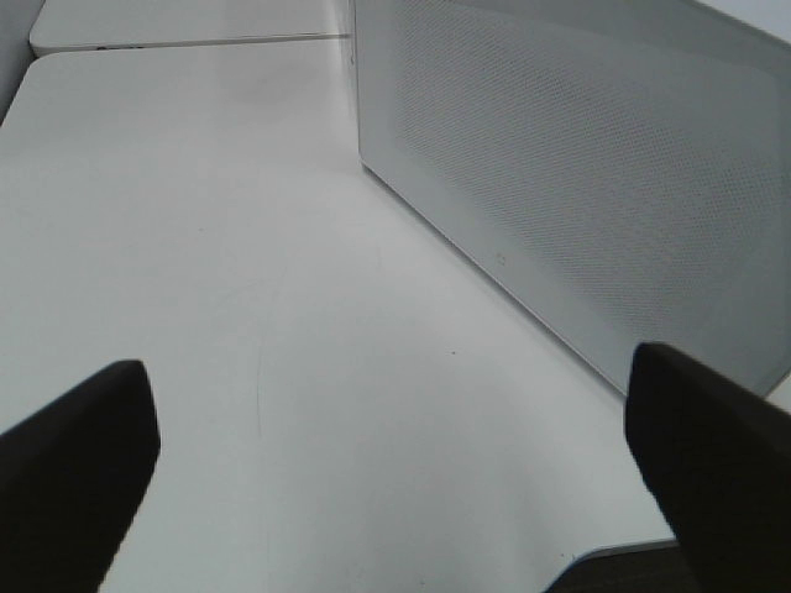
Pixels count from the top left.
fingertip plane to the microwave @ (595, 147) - 22.2 cm
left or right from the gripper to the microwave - right
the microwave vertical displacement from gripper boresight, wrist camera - up 1.8 cm
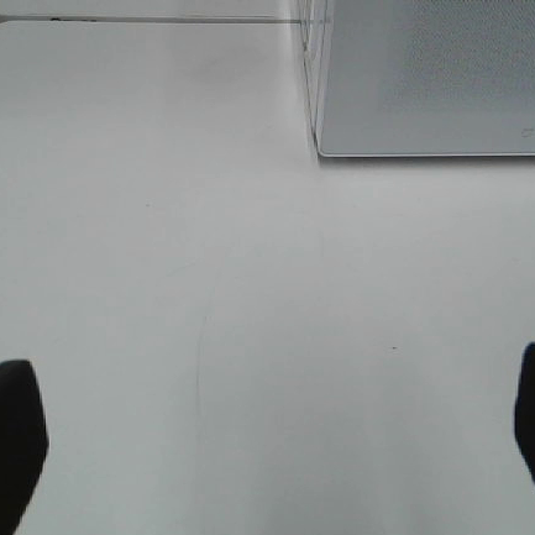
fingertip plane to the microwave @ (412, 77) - 41.6 cm
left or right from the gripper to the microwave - right
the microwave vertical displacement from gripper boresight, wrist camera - up 4.2 cm
